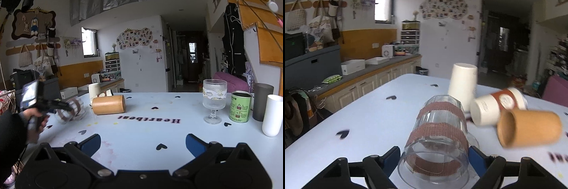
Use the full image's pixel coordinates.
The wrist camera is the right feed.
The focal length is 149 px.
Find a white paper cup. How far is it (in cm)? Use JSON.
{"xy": [462, 85], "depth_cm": 31.1}
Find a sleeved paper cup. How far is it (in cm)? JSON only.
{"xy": [495, 109], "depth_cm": 25.7}
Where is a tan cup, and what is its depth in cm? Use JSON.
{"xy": [528, 129], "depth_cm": 20.1}
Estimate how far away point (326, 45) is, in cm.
119.4
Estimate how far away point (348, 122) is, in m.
0.280
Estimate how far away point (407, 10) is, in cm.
228.2
